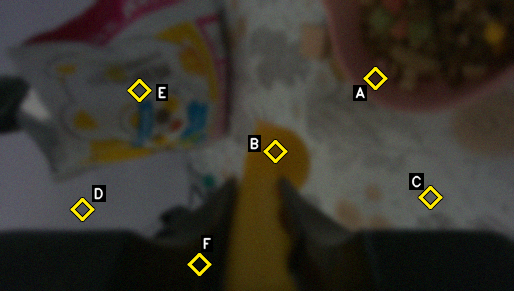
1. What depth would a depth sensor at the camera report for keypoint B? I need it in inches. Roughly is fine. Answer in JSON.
{"result_in": 7}
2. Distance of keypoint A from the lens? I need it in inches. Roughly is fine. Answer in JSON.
{"result_in": 8}
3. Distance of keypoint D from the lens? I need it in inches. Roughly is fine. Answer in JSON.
{"result_in": 31}
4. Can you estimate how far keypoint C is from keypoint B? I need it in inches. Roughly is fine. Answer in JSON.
{"result_in": 6}
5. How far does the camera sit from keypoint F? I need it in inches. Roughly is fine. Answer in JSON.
{"result_in": 2}
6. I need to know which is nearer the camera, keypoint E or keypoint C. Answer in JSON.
{"result": "keypoint C"}
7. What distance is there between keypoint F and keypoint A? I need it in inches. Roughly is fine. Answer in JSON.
{"result_in": 7}
